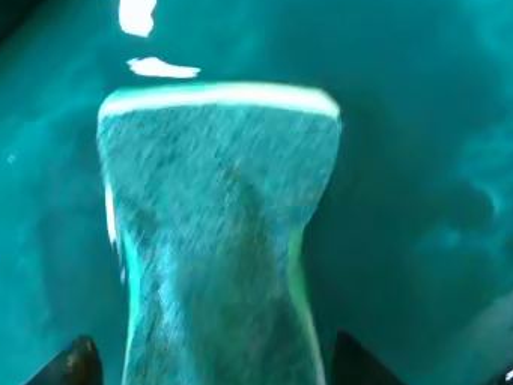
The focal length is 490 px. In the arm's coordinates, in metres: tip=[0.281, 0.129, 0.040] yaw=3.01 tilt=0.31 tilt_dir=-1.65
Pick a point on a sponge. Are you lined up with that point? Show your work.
Sponge: at (217, 218)
Spot straight below the gripper: (216, 314)
Error right in the picture ≈ 0.001 m
Error up in the picture ≈ 0.024 m
Picture right, in the arm's axes = (cos(yaw), sin(yaw)) = (cos(3.01), sin(3.01)) = (-0.991, 0.131)
Picture up, in the arm's axes = (-sin(yaw), cos(yaw)) = (-0.131, -0.991)
Move = error right × picture right + error up × picture up = 0.001 × (-0.991, 0.131) + 0.024 × (-0.131, -0.991) = (-0.004, -0.024) m
New position = tip + move = (0.281, 0.129) + (-0.004, -0.024) = (0.277, 0.105) m
Distance to move = √((-0.004)² + (-0.024)²) = 0.024 m
Lined up (within 0.02 m)? 0.024 ≥ 0.02, so no
